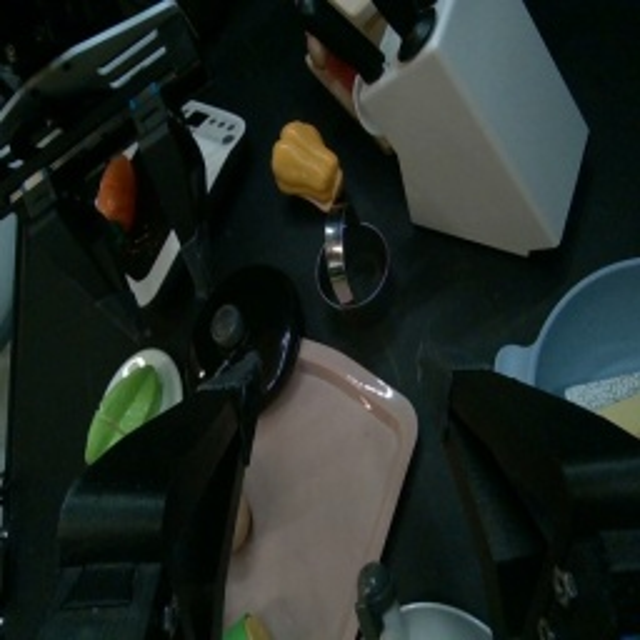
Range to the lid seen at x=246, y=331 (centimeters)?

Somewhere near 32.9 centimeters.

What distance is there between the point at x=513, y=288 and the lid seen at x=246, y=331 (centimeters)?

It comes to 20.8 centimeters.

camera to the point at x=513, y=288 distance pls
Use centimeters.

Estimated at 28.2 centimeters.

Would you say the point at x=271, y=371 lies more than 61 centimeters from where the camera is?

No.

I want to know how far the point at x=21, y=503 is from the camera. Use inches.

Roughly 15.3 inches.

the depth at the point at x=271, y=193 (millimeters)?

Around 392 millimeters.

